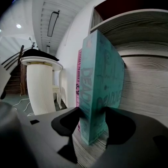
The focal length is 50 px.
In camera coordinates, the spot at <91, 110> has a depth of 2.7 inches.
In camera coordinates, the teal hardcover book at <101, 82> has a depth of 2.7 inches.
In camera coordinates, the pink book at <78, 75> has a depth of 4.0 inches.
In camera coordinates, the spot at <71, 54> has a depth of 23.2 inches.
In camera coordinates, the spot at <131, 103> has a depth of 5.1 inches.
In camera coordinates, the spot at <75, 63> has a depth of 19.8 inches.
